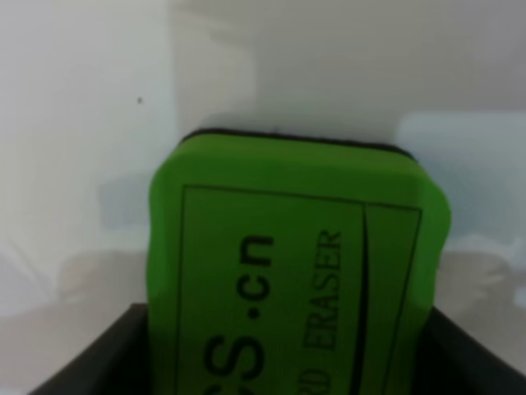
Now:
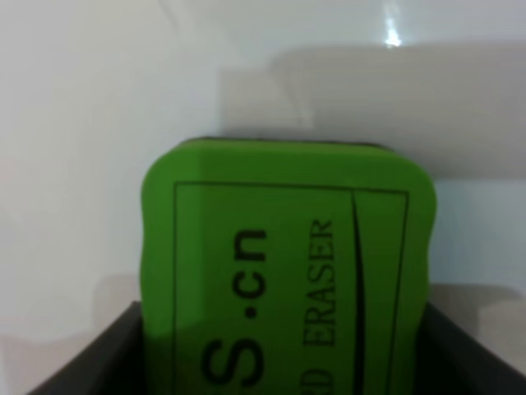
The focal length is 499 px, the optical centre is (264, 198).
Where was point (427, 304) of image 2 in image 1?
on the gripper
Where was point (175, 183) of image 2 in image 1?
moved
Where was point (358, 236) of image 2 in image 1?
moved
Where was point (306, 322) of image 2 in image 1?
moved
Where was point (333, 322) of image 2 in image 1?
moved
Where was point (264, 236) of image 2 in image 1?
moved
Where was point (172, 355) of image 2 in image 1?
moved
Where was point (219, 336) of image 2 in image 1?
moved
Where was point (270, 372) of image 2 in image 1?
moved
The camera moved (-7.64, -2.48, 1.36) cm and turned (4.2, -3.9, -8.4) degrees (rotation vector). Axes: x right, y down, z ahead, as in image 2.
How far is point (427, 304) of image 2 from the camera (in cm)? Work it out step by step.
Same point in image 1: it moves with the camera, so can't triangulate
Depth ≈ 10.9 cm
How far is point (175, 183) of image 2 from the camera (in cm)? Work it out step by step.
Same point in image 1: it moved, so can't triangulate
Depth ≈ 9.4 cm
